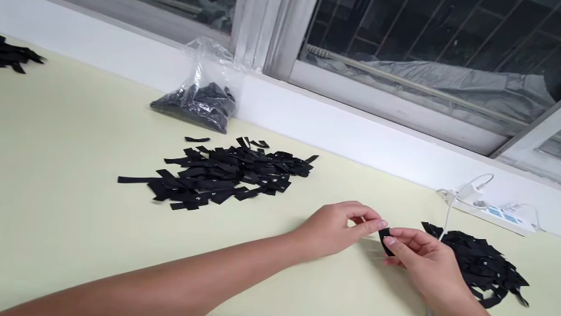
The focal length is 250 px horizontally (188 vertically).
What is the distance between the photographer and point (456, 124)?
63.0 cm

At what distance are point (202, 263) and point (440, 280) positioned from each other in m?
0.26

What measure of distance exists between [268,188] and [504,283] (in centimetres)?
46.4

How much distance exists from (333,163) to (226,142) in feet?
0.81

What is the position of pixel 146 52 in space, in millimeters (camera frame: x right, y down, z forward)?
(-313, -330, 715)

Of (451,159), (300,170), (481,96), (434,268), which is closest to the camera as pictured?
(434,268)

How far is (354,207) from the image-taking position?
0.30 metres

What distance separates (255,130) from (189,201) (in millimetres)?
348

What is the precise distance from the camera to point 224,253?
235mm

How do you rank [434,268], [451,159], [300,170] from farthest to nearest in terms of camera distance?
[451,159] → [300,170] → [434,268]

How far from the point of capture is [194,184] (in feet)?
1.32

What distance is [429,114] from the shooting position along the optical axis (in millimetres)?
640

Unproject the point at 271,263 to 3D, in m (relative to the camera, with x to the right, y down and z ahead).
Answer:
(-0.010, 0.141, 0.238)

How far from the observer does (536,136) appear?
526mm

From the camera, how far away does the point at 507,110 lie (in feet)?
2.30

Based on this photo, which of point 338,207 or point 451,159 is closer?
point 338,207

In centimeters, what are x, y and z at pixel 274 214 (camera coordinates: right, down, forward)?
(-0.9, 11.5, 37.3)

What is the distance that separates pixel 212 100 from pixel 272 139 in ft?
0.56

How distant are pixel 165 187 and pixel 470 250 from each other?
523 millimetres

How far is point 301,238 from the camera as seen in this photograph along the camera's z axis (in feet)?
0.86

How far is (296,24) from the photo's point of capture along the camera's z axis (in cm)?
65.4

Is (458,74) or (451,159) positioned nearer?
(451,159)

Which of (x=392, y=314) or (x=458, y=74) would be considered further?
(x=458, y=74)
